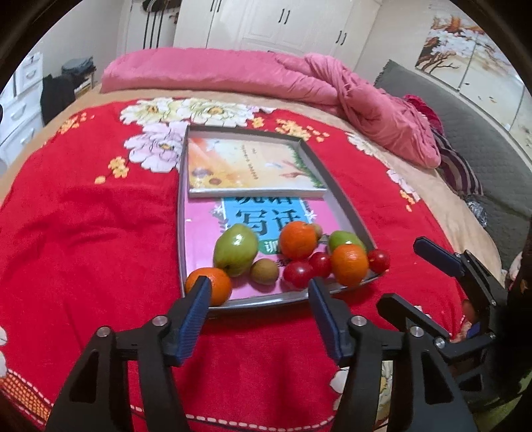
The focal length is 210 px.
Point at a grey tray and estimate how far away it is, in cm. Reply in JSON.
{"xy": [346, 203], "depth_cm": 28.5}
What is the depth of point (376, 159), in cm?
46.2
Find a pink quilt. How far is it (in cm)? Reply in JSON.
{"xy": [266, 73], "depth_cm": 58.9}
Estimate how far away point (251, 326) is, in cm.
17.2
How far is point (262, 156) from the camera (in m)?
0.332
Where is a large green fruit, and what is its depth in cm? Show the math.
Pixel: (235, 249)
Opposite edges: (216, 240), (254, 259)
Span in pixels = √((254 - 216)² + (259 - 240)²) = 42 px
Actual span ≈ 3.7 cm
Distance from the camera = focal length · actual span / span in pixels = 210 · 3.7 / 42 = 18.5 cm
